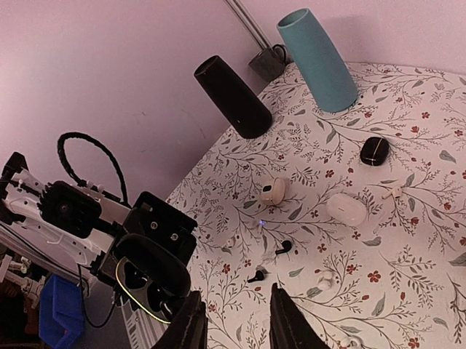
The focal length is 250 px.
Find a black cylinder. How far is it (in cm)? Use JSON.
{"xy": [231, 96], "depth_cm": 53.7}
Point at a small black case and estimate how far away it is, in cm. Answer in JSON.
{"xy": [374, 152], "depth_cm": 34.9}
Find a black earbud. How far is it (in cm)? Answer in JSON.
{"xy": [287, 245], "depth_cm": 37.1}
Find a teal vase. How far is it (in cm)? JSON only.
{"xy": [319, 62], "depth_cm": 40.4}
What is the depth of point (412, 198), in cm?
28.9
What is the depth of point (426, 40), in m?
0.34
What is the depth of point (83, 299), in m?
0.67
